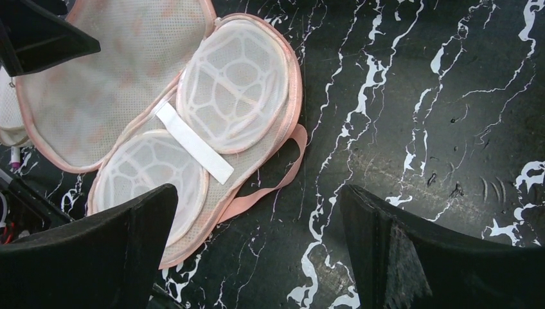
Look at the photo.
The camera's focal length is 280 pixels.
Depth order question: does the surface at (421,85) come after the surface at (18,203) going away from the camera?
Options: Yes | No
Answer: No
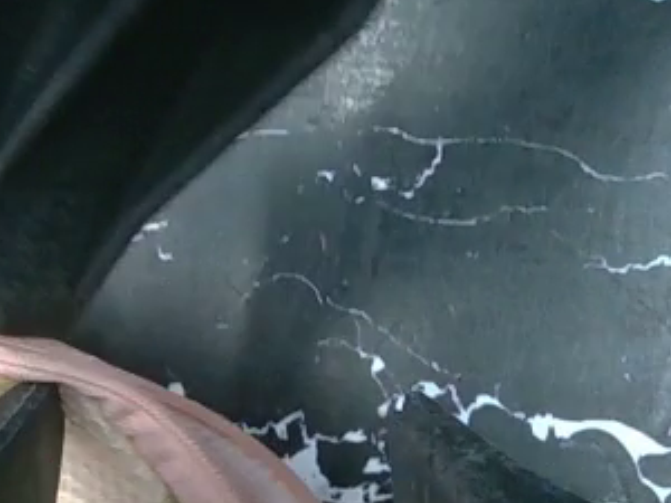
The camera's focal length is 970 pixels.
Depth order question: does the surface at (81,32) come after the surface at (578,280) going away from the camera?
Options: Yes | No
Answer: No
